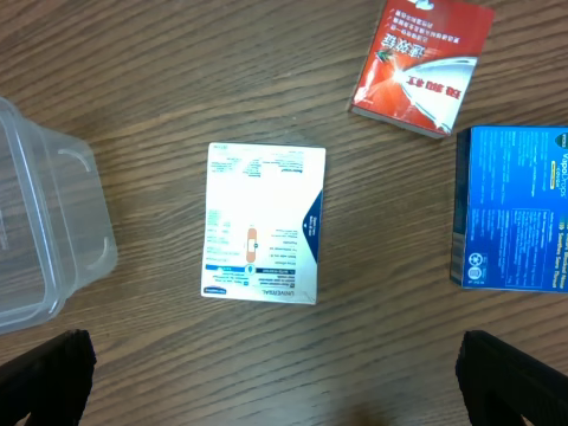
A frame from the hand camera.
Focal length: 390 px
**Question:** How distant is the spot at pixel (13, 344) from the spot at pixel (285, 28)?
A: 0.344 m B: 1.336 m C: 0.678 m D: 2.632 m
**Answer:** A

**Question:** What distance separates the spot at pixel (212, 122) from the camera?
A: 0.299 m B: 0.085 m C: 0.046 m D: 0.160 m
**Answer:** A

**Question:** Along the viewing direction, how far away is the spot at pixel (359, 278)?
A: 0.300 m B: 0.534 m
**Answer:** A

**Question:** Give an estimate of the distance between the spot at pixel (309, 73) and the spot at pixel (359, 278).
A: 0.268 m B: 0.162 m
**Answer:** B

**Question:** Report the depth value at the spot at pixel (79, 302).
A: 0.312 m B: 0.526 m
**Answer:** A

